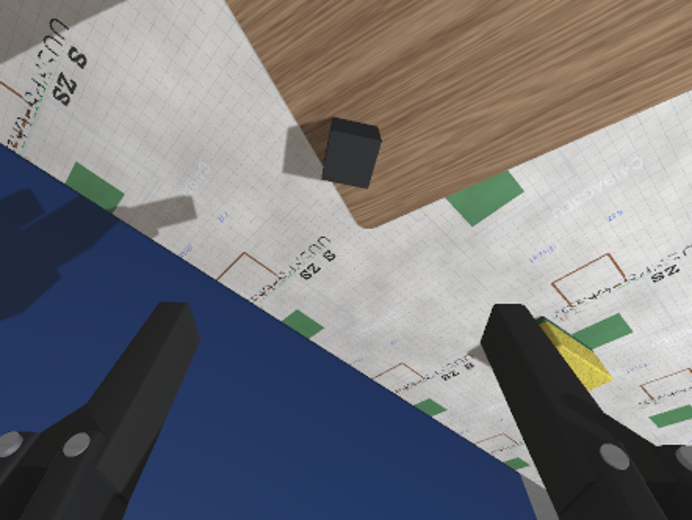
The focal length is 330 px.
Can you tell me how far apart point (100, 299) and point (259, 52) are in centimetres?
25.9

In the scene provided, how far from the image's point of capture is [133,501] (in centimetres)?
23.9

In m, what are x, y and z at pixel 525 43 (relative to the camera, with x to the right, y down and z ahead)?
(0.110, -0.134, 0.211)

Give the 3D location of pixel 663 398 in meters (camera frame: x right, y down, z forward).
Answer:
(0.397, 0.174, 0.450)

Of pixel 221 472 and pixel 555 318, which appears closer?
pixel 221 472

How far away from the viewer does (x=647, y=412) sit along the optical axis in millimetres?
471

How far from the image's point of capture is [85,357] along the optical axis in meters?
0.265

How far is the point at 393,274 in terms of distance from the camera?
32.5 centimetres

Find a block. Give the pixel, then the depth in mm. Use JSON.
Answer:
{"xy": [351, 152], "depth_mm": 217}

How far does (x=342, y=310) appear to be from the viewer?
35.4 cm

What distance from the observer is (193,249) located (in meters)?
0.305

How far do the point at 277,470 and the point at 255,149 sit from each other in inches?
12.15

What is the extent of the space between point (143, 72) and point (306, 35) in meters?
0.113

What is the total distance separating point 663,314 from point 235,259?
16.88 inches

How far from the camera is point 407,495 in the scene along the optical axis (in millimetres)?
457

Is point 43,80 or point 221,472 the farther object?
point 221,472

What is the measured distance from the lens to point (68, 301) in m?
0.278
